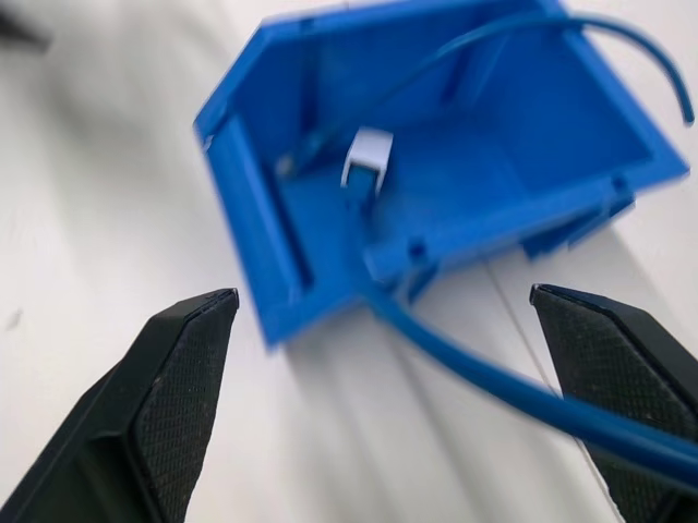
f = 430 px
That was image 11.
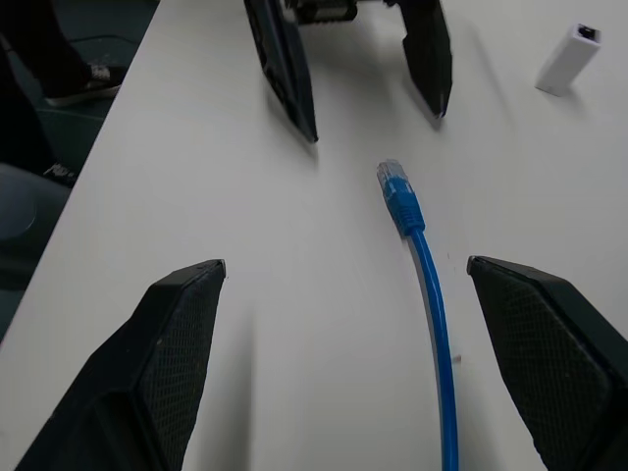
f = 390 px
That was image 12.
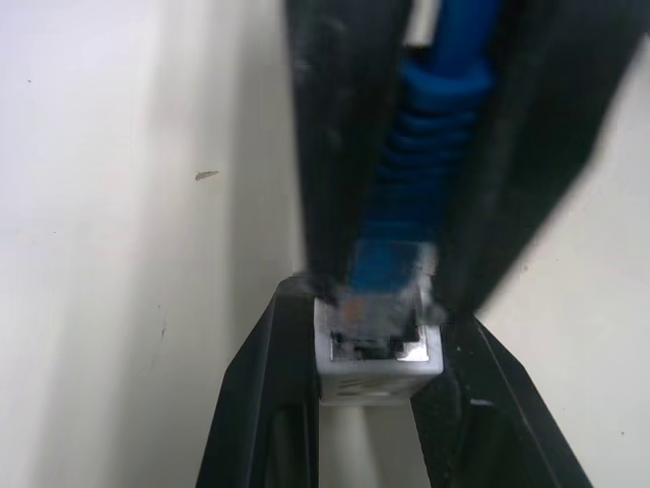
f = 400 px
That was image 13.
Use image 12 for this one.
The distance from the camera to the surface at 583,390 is 62mm.
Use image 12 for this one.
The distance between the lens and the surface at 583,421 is 62mm.
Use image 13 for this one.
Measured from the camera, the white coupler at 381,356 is 66mm away.
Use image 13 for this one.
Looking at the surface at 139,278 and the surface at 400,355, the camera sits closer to the surface at 400,355.
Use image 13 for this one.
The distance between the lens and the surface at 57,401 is 92mm.
